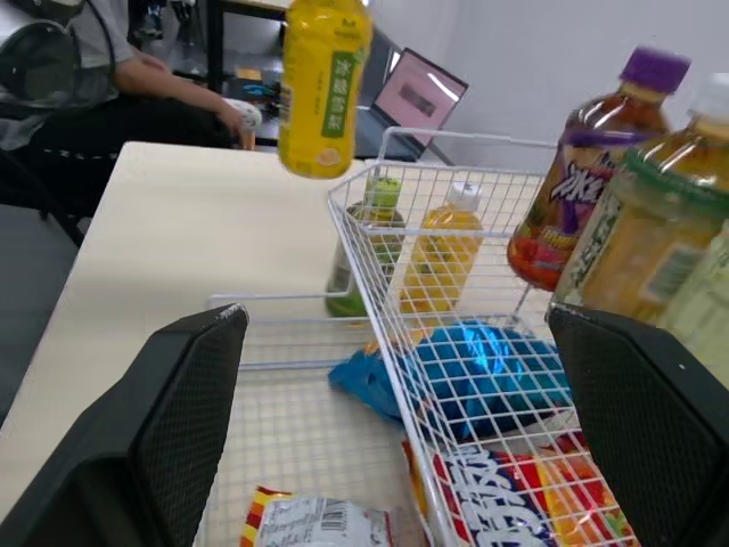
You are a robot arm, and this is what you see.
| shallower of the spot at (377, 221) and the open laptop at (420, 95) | the spot at (377, 221) |
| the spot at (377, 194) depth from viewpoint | 37 cm |
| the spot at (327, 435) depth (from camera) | 39 cm |
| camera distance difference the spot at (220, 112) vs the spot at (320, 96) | 98 cm |
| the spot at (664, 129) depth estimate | 26 cm |
